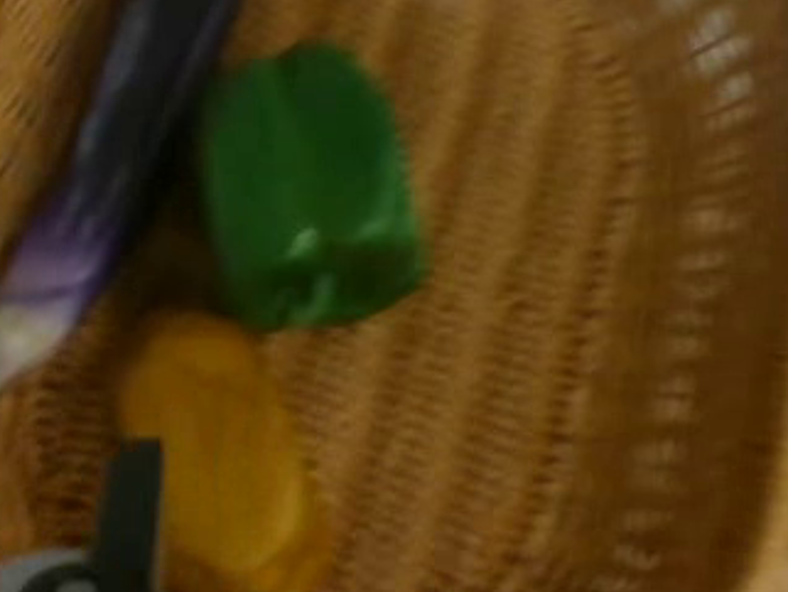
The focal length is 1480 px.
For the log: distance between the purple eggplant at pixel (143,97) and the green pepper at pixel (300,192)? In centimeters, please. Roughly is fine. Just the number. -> 7
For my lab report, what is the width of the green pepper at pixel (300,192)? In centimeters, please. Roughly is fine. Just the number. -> 6
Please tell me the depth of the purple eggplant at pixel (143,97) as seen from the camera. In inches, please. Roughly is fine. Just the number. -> 19
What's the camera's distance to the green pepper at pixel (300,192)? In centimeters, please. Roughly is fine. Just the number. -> 43
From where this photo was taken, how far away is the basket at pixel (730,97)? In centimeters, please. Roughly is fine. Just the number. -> 46
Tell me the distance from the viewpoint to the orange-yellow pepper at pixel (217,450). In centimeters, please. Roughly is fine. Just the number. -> 41
